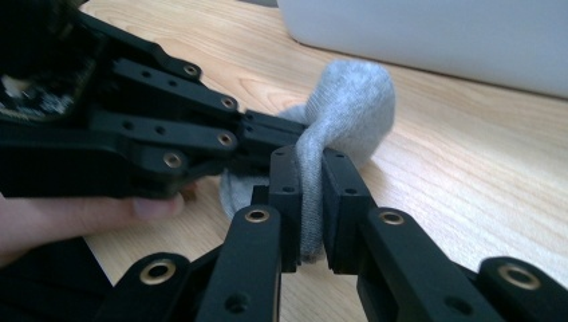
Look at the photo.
> The spot at pixel (516, 38) is how far from the camera?
Options: 0.073 metres | 0.134 metres | 0.247 metres
0.134 metres
> distance from the sock seen at (351, 101) to the tray wall seen at (434, 34)?
Options: 0.070 metres | 0.099 metres | 0.049 metres
0.099 metres
> Estimate the true distance between the spot at pixel (43, 82) and the spot at pixel (347, 209).
Options: 0.102 metres | 0.072 metres
0.102 metres
> does the sock seen at (351, 101) sit closer to the lens than the tray wall seen at (434, 34) does
Options: Yes | No
Yes
> From the camera, how far is the spot at pixel (64, 169)?
Options: 0.084 metres | 0.134 metres
0.084 metres
> Estimate the distance from the camera to the spot at pixel (165, 112).
Options: 0.394 metres | 0.121 metres | 0.266 metres | 0.179 metres
0.121 metres
